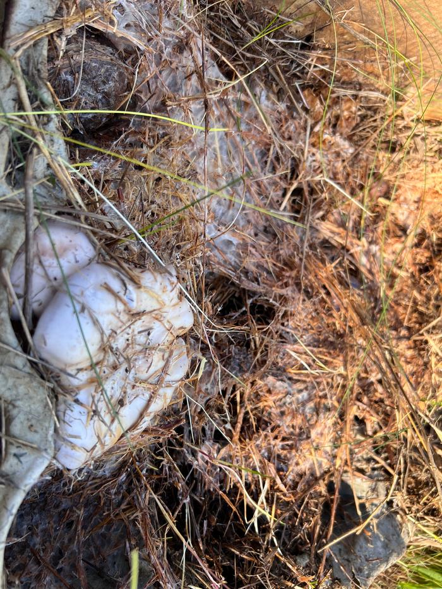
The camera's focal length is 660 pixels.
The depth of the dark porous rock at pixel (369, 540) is 33.4 centimetres.
